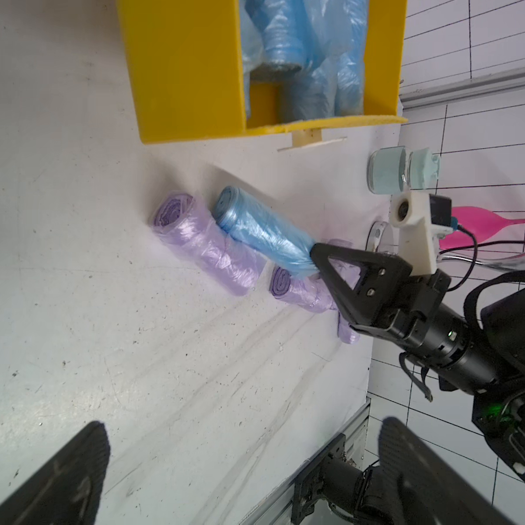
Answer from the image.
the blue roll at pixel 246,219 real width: 35 mm
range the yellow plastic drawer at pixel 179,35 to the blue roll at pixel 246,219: 152 mm
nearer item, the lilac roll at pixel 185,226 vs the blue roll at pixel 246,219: The lilac roll
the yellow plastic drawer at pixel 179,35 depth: 94 mm
